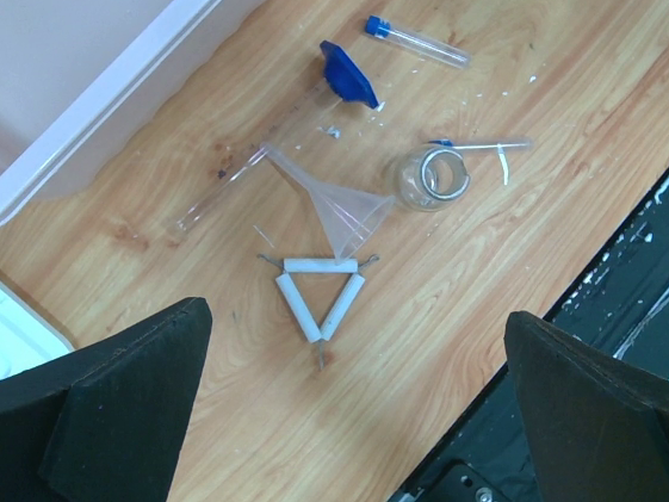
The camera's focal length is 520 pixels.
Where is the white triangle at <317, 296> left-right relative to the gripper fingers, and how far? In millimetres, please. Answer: Just about 32 mm left.
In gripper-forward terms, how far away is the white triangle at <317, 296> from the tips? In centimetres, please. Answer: Roughly 14.2 cm.
